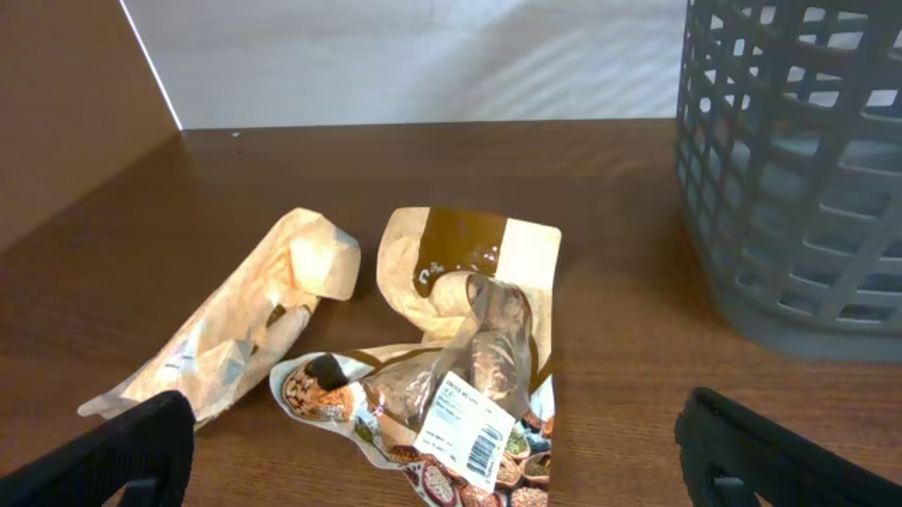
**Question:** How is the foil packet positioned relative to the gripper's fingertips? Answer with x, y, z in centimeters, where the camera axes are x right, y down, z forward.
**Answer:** 0.1, 4.2, 12.6

